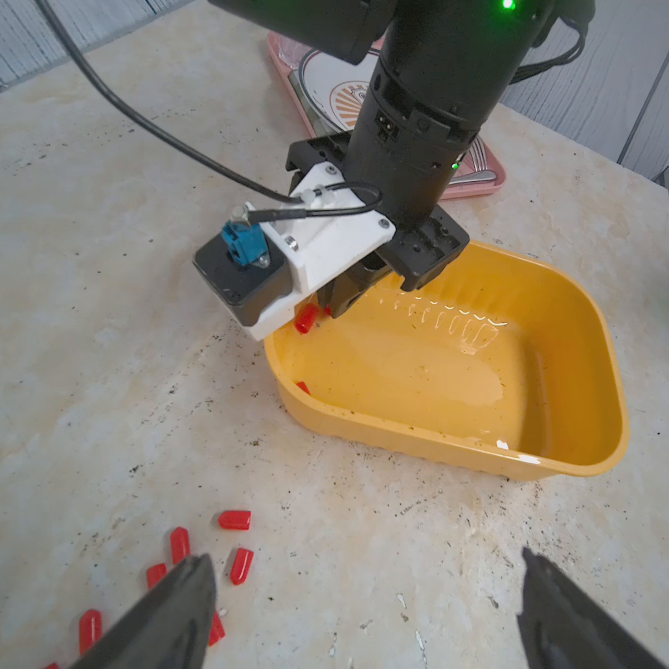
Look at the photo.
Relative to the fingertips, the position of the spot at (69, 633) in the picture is lower.
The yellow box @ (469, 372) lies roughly 23.7 cm from the fingertips.
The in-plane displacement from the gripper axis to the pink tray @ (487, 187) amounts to 15.6 cm right and 5.2 cm up.
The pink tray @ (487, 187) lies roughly 43.5 cm from the fingertips.
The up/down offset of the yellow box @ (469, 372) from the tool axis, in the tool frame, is 6.6 cm down.
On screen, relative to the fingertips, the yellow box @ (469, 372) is higher.
